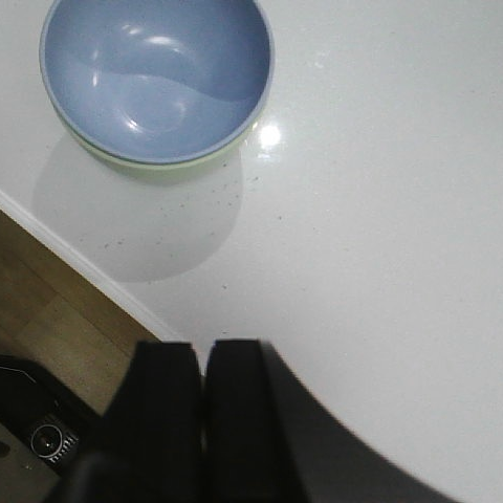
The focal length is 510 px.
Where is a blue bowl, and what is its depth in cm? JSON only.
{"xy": [157, 81], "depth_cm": 36.6}
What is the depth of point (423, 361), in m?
0.313
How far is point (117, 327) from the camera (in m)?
1.123
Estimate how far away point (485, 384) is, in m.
0.308
